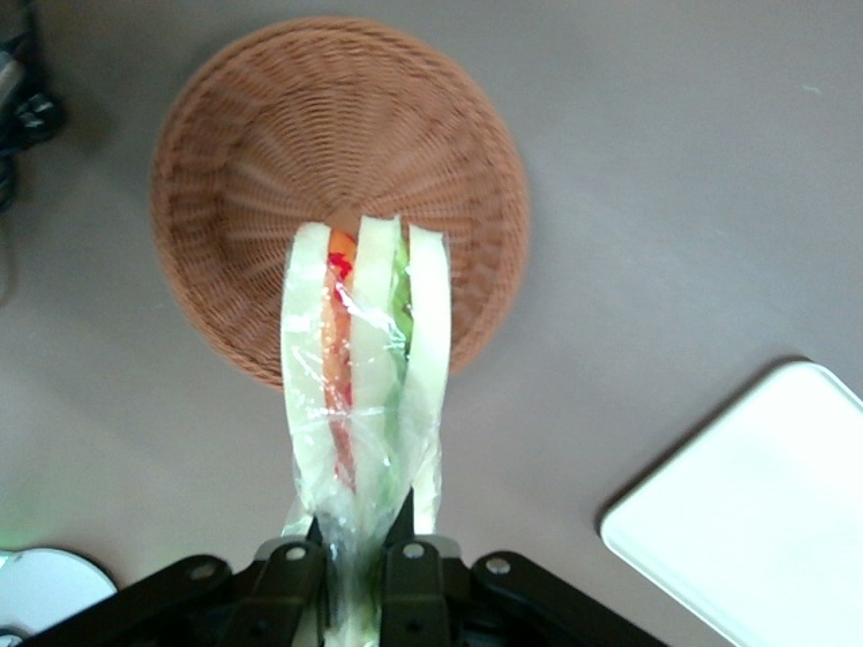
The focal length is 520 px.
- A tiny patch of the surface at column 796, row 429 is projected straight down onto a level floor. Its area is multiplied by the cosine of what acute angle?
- 1°
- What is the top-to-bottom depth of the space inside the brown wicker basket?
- 0.04 m
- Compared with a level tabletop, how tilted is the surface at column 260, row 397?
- 0°
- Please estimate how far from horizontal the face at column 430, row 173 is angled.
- 4°
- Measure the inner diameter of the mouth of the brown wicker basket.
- 0.27 m
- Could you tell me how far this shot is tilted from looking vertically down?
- 18°
